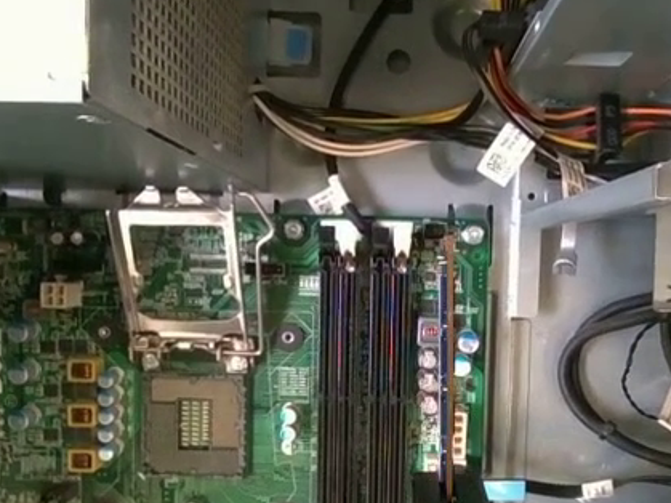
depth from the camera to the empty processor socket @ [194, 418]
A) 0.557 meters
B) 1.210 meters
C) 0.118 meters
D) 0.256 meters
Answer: D)
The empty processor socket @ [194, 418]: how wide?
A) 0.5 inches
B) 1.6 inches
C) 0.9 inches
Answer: B)
